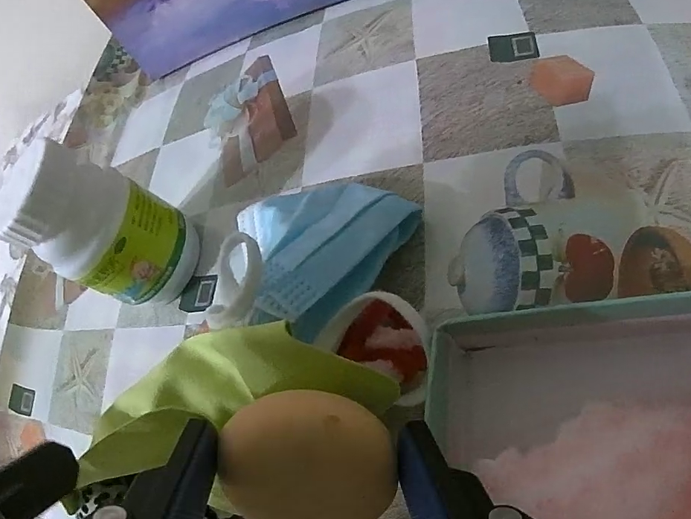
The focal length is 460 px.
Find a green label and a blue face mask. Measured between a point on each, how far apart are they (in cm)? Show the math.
Green label: pixel (142, 259), depth ~ 20.6 cm
Blue face mask: pixel (328, 243), depth ~ 16.2 cm
Difference across the image ~ 8.5 cm
Depth difference = 20.6 - 16.2 = 4.4 cm
Distance = sqrt(difference across the image**2 + depth difference**2) = sqrt(8.5**2 + 4.4**2) = 9.6 cm
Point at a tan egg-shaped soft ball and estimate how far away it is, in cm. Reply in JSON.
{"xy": [307, 465], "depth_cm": 11.1}
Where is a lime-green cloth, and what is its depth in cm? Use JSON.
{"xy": [270, 367], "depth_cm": 13.2}
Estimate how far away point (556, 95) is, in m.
0.158
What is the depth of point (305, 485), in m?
0.112
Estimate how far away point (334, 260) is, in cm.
15.9
